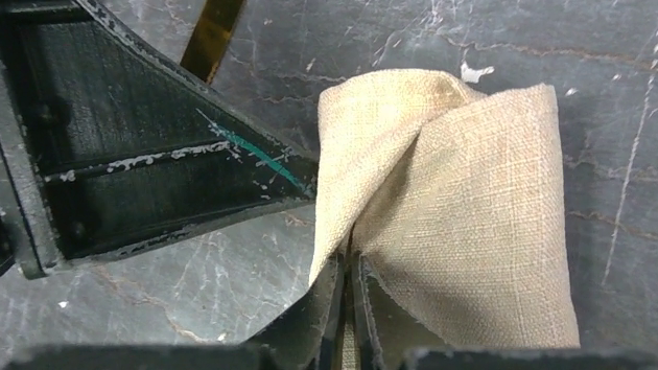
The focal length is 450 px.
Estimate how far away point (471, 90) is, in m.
0.14
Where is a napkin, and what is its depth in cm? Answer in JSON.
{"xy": [456, 193], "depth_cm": 13.3}
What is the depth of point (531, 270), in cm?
12.6
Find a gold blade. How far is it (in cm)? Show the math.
Location: (216, 16)
Endpoints: (201, 13), (235, 27)
Span in pixels = sqrt((235 - 201)^2 + (27 - 13)^2) = 37 px
Actual span ≈ 1.7 cm
Distance = focal length * actual span / span in pixels = 450 * 1.7 / 37 = 20.7 cm
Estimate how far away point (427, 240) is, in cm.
13.8
